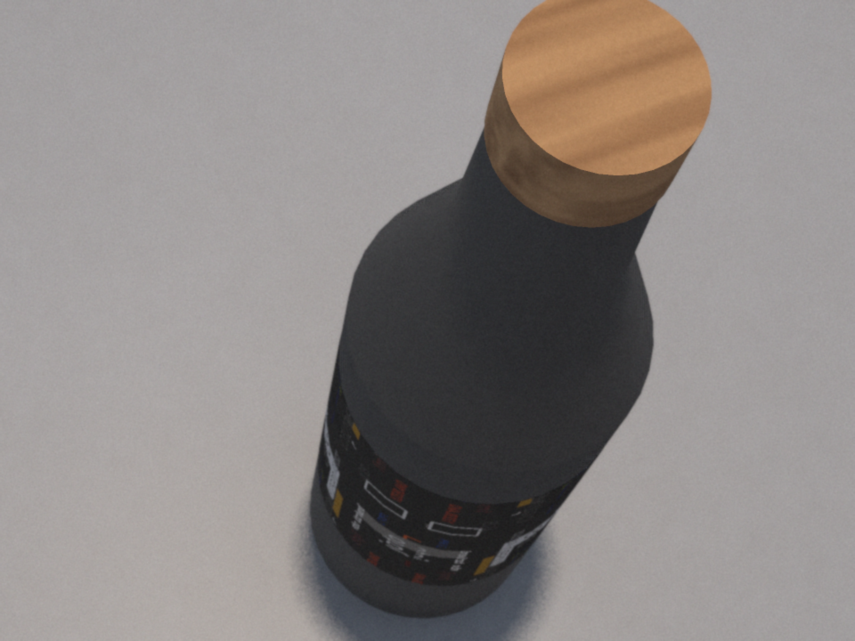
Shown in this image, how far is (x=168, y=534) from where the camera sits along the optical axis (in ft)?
1.416

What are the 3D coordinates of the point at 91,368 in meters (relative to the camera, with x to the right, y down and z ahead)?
(-0.092, 0.013, 0.446)

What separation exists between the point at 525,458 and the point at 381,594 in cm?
12.5

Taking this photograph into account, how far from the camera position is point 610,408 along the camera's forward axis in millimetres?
302

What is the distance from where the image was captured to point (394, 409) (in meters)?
0.302

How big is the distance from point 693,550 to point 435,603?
79 mm

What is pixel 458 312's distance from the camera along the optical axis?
0.912ft

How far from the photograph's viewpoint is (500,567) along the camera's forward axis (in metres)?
0.392

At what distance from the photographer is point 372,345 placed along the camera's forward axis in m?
0.302

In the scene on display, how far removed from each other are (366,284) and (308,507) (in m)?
0.146

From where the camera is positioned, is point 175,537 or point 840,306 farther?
point 840,306

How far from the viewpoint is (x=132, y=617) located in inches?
16.63

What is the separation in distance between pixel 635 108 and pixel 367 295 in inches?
3.54

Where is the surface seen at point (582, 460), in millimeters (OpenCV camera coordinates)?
(30, 27, 315)

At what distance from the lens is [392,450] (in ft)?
1.039

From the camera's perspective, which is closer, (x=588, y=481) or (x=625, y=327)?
(x=625, y=327)

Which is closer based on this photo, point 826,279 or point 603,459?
point 603,459
